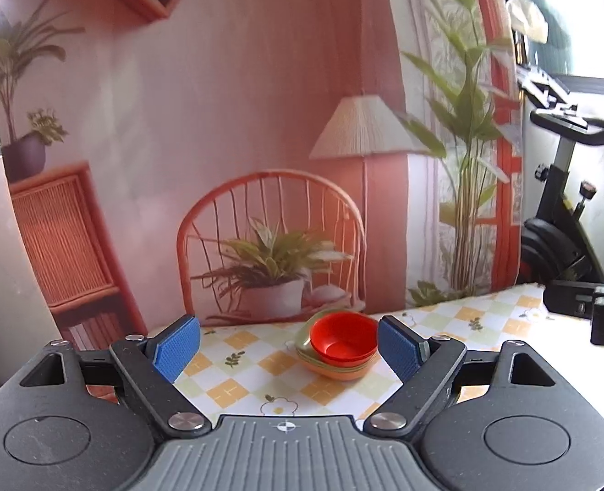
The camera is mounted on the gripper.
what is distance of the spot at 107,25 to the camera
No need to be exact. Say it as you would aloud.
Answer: four hundred seventy-two millimetres
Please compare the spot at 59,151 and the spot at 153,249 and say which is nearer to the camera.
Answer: the spot at 59,151
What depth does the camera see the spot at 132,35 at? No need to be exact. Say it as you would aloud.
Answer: four hundred ninety-six millimetres
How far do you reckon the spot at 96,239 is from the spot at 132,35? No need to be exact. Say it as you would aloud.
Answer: four hundred twenty-three millimetres
